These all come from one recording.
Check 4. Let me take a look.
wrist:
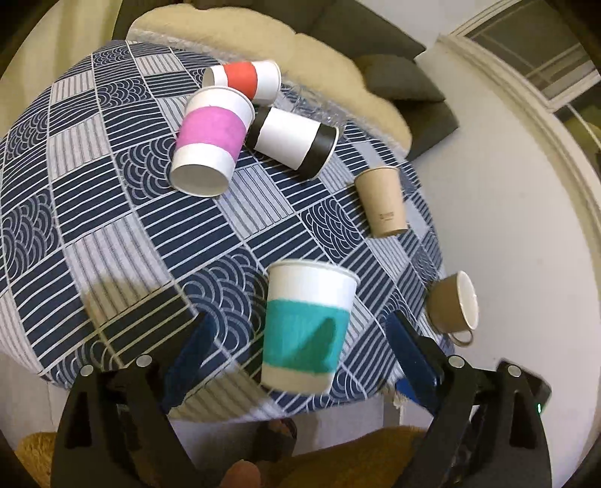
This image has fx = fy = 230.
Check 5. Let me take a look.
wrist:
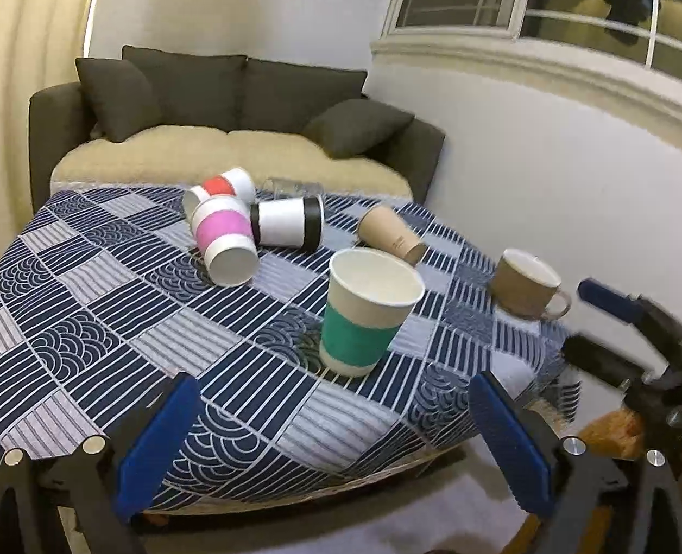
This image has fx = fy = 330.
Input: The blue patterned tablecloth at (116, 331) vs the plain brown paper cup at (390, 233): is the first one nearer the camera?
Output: Yes.
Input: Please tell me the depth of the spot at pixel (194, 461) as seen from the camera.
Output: 18.4 cm, roughly.
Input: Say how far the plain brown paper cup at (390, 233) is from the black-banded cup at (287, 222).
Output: Just about 14.4 cm.
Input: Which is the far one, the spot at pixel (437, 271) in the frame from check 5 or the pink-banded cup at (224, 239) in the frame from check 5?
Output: Farther: the spot at pixel (437, 271) in the frame from check 5
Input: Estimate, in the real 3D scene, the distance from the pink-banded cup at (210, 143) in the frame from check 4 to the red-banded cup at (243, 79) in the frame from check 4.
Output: That's roughly 14.3 cm.
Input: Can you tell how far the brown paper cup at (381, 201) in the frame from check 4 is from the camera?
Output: 28.6 cm from the camera.
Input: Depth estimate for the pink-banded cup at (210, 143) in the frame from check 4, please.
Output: The depth is 16.0 cm.
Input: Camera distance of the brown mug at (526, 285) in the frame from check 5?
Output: Around 40.8 cm.
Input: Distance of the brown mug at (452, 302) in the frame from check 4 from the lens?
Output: Its depth is about 28.9 cm.
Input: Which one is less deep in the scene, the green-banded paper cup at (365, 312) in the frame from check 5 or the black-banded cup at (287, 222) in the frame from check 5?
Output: The green-banded paper cup is nearer the lens.
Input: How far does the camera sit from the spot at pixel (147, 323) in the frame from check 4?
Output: That's 13.7 cm.
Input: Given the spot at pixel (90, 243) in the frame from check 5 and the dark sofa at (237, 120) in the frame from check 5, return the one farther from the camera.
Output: Farther: the dark sofa at (237, 120) in the frame from check 5
